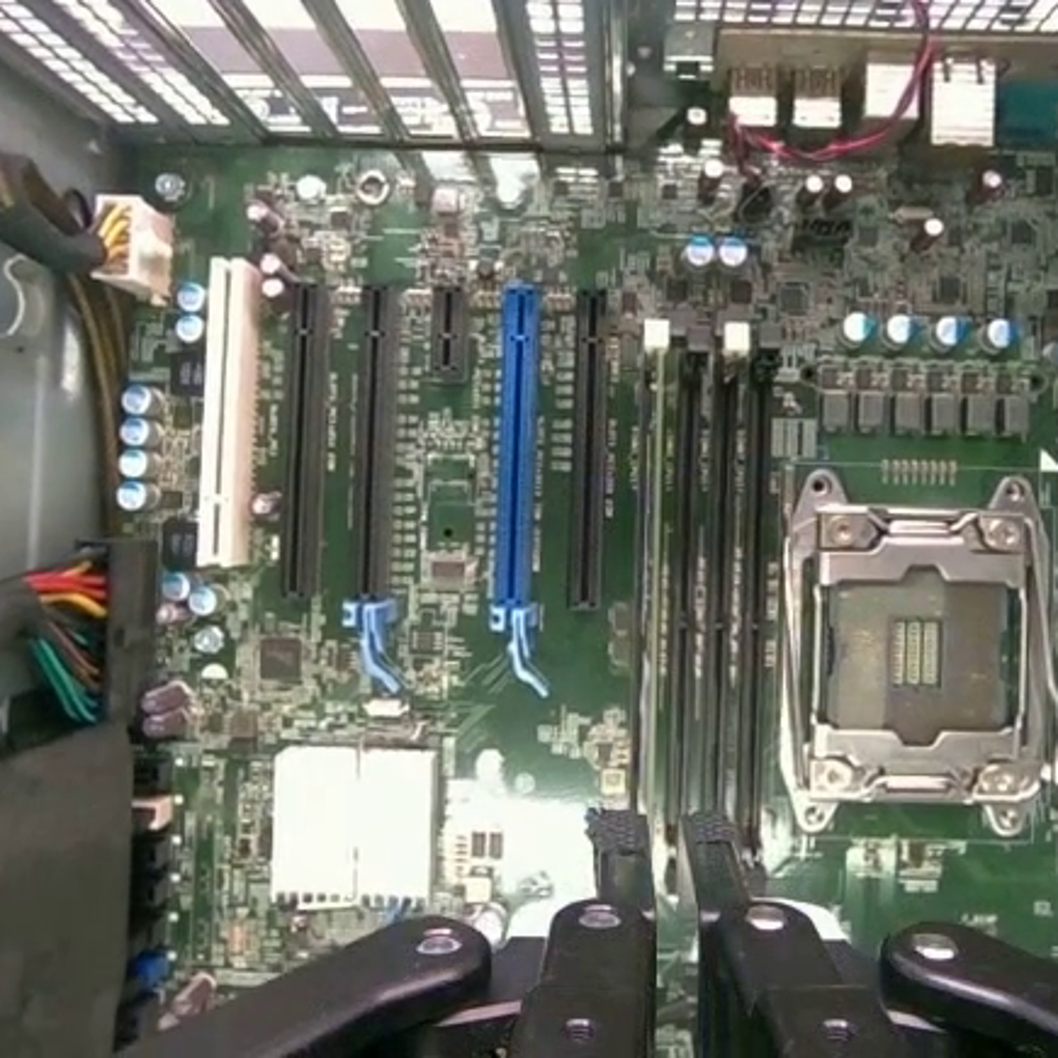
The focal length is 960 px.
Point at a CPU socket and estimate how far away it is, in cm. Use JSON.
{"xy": [918, 674], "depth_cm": 27.7}
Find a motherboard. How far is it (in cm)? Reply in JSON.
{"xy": [674, 485], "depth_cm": 28.0}
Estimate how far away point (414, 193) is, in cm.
28.4
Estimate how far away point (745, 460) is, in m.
0.280
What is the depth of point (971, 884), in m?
0.278
